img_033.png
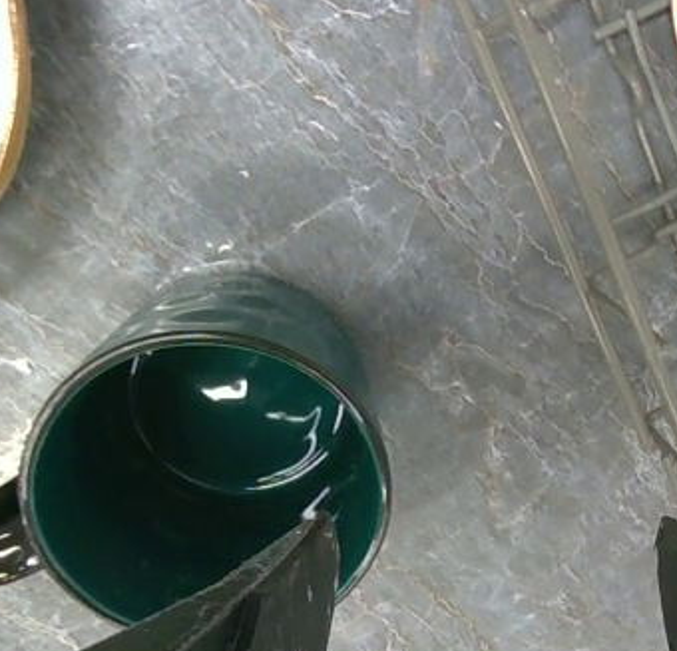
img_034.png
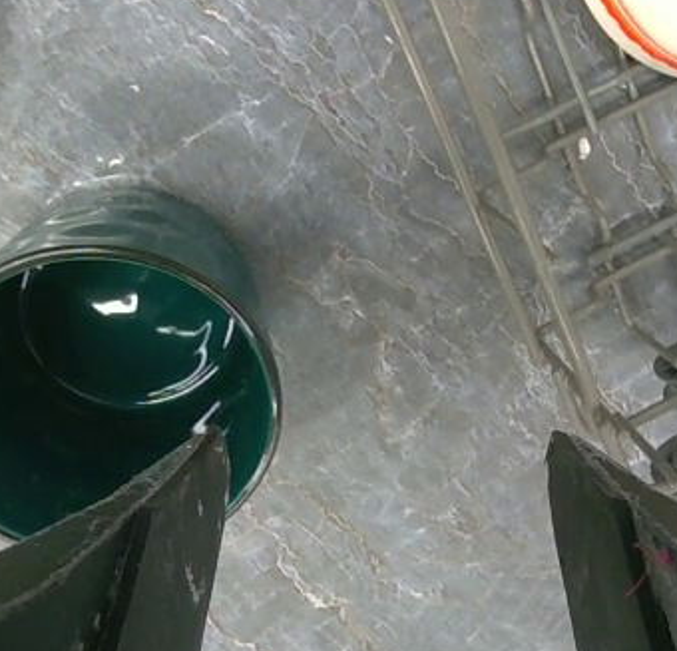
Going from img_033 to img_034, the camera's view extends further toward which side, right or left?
Right.

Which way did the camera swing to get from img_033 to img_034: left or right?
Right.

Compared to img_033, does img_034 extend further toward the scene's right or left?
Right.

